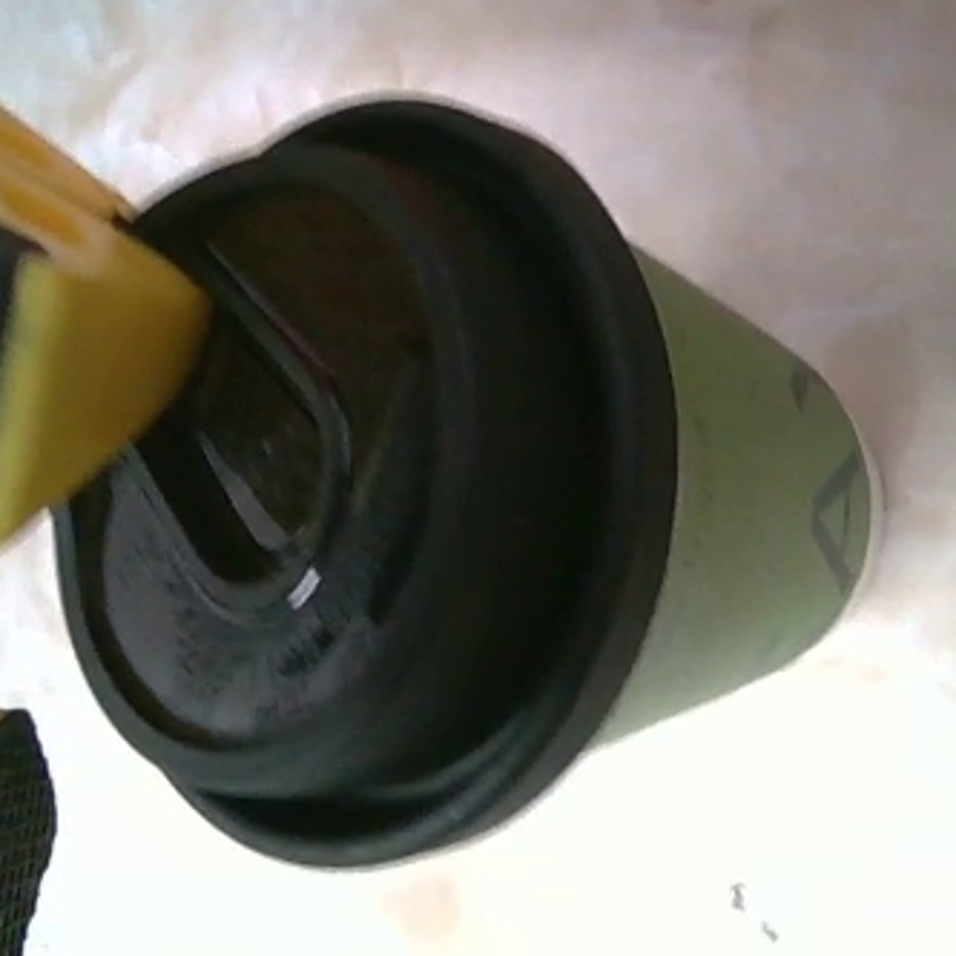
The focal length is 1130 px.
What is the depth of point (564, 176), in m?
0.12
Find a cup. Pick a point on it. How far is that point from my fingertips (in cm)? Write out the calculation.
Where the fingertips would meet: at (539, 766), depth ≈ 9.3 cm
Cup: at (483, 500), depth ≈ 10.4 cm
Forward = object depth − fingertip depth = 10.4 − 9.3 = 1.1 cm
Right of the fingertips ≈ -0.5 cm
Down from the fingertips ≈ -2.1 cm
Total distance = √(forward² + right² + down²) = √(1.1² + (-0.5)² + (-2.1)²) = 2.4 cm
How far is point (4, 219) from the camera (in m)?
0.11
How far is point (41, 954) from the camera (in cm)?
32.2
